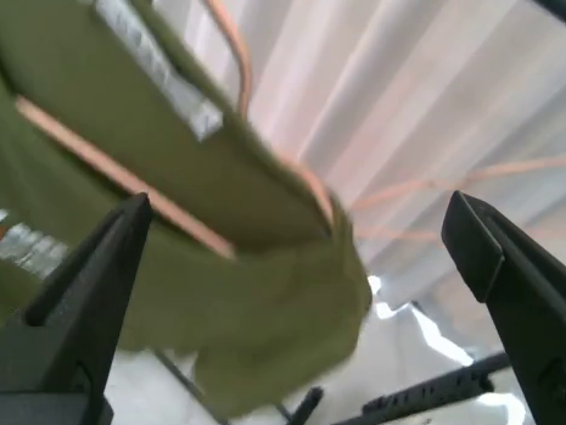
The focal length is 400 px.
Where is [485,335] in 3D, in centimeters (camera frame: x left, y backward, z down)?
(-70.2, -138.3, 42.8)

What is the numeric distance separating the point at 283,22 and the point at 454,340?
1277mm

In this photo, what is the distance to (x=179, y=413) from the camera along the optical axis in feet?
3.349

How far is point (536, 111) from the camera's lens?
0.943 m

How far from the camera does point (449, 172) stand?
1.143 metres

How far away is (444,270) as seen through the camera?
49.70 inches

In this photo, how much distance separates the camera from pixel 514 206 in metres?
1.073

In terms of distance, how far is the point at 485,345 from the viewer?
1.405 meters

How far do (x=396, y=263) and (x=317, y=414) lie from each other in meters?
0.569

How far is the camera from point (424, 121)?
1.138 metres

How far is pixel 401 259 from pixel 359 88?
59.7cm

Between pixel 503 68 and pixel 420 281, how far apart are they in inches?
27.48

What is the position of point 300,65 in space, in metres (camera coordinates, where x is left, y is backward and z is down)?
(-0.055, -1.312, -0.491)

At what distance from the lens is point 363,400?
3.989 ft

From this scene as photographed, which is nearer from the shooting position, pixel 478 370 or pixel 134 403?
pixel 478 370

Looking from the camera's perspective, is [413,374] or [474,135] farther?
[413,374]

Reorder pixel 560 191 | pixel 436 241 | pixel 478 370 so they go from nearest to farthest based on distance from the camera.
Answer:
pixel 478 370, pixel 560 191, pixel 436 241

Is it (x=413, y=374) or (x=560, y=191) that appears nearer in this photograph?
(x=560, y=191)

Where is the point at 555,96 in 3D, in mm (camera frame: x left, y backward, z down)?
(-615, -901, -261)

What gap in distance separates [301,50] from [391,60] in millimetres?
311

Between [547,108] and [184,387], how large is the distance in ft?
3.754

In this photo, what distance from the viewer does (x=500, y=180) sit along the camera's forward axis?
1074mm

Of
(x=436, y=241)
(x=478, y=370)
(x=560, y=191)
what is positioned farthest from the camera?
(x=436, y=241)
